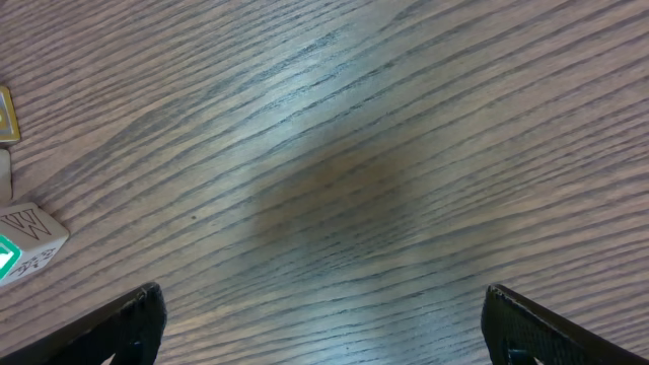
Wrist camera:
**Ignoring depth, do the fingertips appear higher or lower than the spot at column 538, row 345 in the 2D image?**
higher

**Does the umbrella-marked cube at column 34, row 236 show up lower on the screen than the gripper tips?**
no

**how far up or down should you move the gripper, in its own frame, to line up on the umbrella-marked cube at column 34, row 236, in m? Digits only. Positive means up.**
-0.030

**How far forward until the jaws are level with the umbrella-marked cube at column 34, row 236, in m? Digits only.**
0.076

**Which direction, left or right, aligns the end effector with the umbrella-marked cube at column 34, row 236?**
left

